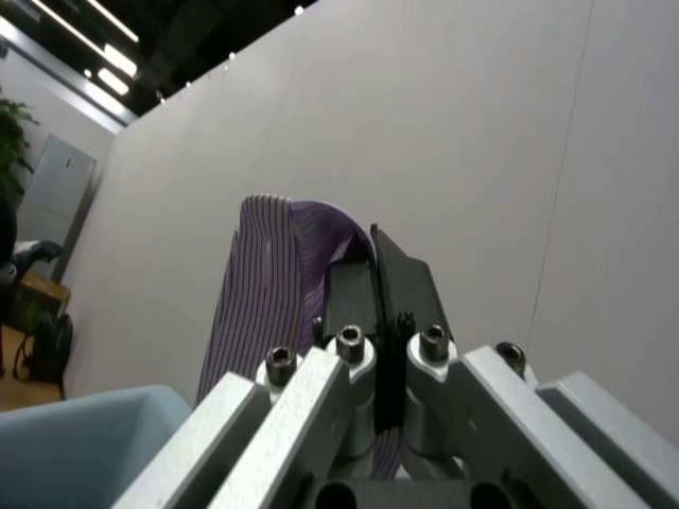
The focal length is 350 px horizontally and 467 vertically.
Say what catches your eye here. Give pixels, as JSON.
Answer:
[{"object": "striped fabric", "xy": [271, 276]}]

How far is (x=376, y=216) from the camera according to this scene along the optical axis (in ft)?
2.94
